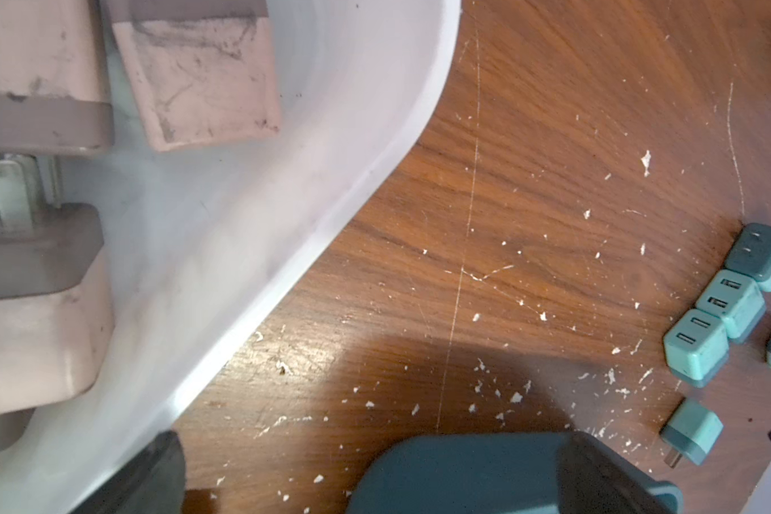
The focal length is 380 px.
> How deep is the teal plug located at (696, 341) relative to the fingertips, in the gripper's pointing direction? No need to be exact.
16 cm
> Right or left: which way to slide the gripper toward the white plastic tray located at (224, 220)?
left
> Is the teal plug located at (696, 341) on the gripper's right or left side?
right
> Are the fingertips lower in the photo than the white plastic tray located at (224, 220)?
yes
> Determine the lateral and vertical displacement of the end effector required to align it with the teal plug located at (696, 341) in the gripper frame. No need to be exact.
26 cm right, 13 cm down
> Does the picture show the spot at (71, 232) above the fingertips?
yes
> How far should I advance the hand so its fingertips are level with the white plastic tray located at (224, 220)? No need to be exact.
6 cm
